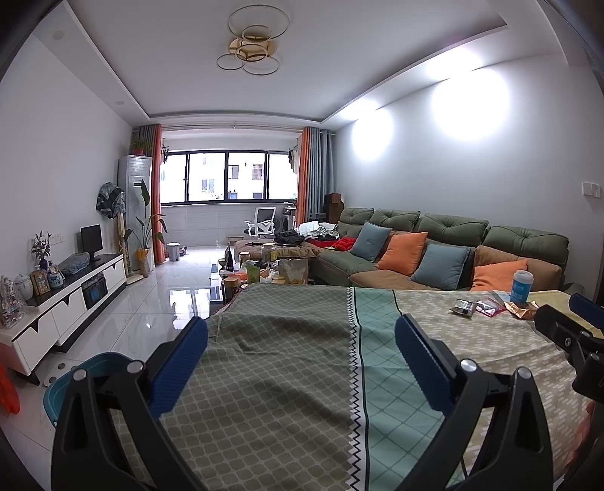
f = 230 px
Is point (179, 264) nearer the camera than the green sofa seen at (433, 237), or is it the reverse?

The green sofa seen at (433, 237)

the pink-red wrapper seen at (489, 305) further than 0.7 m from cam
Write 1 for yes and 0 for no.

0

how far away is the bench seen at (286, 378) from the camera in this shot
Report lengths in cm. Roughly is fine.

Approx. 20 cm

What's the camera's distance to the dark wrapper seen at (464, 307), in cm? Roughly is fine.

Approx. 35 cm

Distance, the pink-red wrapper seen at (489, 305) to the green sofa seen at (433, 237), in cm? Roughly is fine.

Approx. 151 cm

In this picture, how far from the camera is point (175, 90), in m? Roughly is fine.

Approx. 1.91 m

